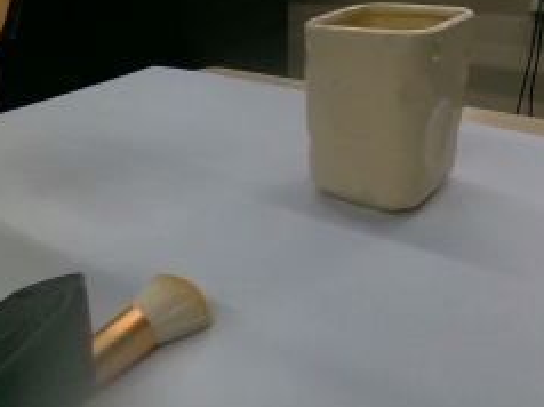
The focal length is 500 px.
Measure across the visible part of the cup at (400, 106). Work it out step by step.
Physical span ≈ 9.7 cm
Edges: (308, 102), (463, 109)
Span in pixels = √((463 − 308)² + (109 − 102)²) = 155 px
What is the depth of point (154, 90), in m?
0.59
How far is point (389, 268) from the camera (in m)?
0.27
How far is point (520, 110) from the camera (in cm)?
142.3
